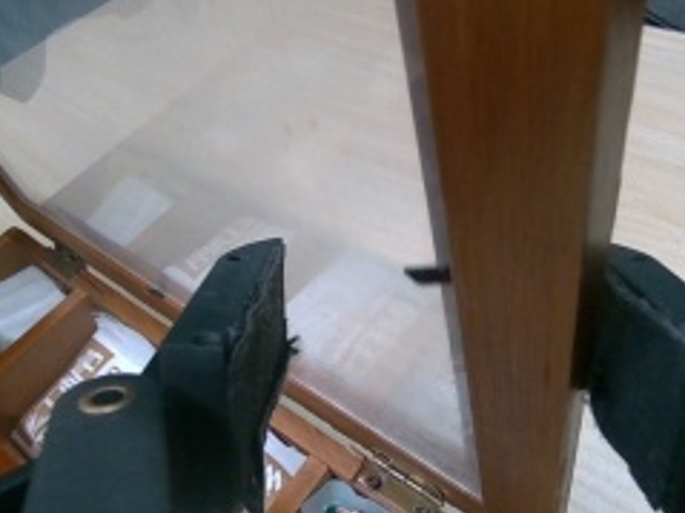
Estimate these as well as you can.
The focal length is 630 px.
Which of the point at (488, 379) and the point at (431, 87) is at the greater distance from the camera? The point at (488, 379)
Which of the point at (333, 480) and the point at (649, 35) is at the greater distance from the camera? The point at (649, 35)
Camera-to-point at (247, 159) range? Roughly 9.2 cm
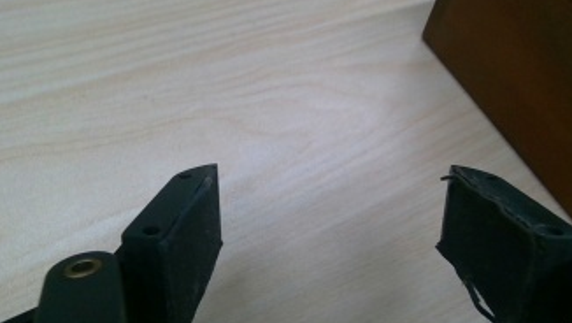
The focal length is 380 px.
Which of the point at (511, 144) and the point at (143, 23) is at the greater distance from the camera? The point at (143, 23)
Which of the point at (504, 209) and the point at (353, 200) is at the greater distance from the camera? The point at (353, 200)
Camera-to-point at (7, 139) range? Roughly 13.7 cm
